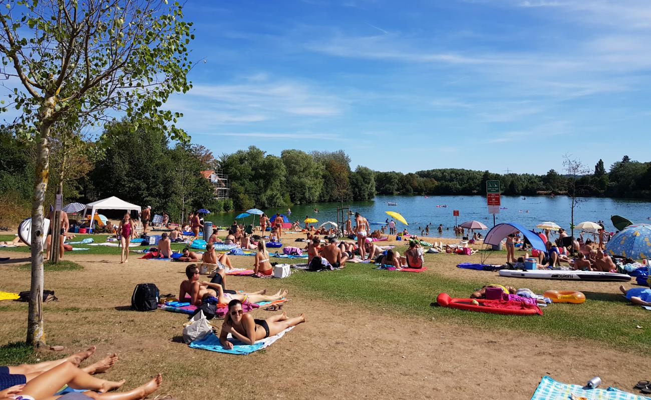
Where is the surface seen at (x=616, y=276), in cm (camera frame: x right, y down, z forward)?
(790, 208, 1196)

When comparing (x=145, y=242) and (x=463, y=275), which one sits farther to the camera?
(x=145, y=242)

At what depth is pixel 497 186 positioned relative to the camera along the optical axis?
18.9 metres

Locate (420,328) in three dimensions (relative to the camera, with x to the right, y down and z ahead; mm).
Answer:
(1616, 2187, 7508)

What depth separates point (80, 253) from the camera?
1616cm

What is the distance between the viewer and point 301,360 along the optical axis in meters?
5.93

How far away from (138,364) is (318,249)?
10.3m

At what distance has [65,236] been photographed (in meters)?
17.7

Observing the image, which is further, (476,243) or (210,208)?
(210,208)

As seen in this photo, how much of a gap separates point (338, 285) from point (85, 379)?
7.18 metres

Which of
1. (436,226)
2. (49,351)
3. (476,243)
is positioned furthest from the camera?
(436,226)

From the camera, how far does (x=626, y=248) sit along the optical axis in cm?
1018

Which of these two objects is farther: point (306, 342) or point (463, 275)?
point (463, 275)

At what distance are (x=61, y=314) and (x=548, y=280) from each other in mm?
11615

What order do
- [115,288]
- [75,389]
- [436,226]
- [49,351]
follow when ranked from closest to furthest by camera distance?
[75,389] < [49,351] < [115,288] < [436,226]

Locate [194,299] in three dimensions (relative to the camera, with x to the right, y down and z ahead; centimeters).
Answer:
(-252, 191, 848)

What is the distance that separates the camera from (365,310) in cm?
873

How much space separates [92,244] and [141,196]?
24256 millimetres

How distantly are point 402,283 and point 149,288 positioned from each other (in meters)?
6.25

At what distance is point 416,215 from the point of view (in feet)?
214

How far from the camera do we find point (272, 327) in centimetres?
692

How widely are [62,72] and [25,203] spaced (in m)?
26.5

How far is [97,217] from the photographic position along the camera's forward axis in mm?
27000
